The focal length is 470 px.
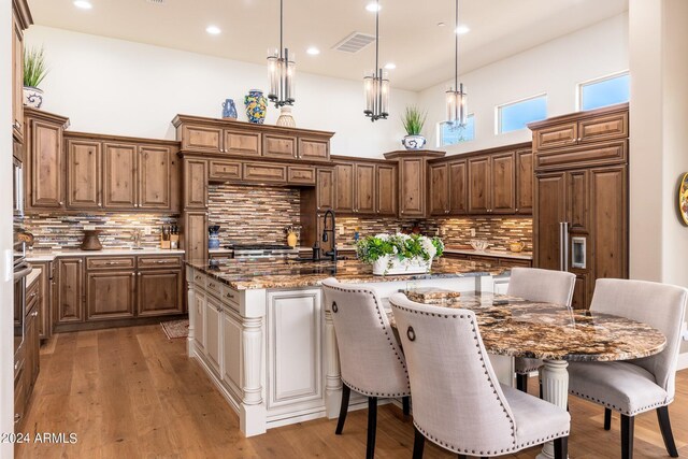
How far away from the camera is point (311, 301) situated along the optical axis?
309 cm

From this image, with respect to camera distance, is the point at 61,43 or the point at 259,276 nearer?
the point at 259,276

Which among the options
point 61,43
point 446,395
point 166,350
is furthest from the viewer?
point 61,43

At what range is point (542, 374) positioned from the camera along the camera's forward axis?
212 cm

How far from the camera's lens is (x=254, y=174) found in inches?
256

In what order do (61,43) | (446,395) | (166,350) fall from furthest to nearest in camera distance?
(61,43)
(166,350)
(446,395)

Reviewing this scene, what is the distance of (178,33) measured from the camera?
19.7 ft

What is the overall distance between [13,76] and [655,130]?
4945 mm

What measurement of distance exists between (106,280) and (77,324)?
0.61 meters

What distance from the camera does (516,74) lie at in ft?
22.2

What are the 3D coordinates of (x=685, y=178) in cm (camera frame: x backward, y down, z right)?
(-421, -45, 305)

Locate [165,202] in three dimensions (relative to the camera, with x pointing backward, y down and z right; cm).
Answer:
(-620, -35, -236)

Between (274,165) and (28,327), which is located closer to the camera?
(28,327)

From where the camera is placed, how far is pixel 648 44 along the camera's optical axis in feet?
13.8

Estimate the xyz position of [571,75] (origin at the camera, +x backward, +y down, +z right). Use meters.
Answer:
(-6.00, -1.96, 2.90)

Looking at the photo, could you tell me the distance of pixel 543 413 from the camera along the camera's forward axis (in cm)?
193

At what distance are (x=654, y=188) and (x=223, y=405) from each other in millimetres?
4055

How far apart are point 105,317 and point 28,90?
270cm

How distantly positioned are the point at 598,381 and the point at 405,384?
0.97 meters

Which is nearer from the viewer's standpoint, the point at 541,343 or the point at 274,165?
the point at 541,343

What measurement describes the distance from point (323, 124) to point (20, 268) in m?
5.56

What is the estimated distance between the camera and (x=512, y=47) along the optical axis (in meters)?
6.48

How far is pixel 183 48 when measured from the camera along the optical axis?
21.5 ft
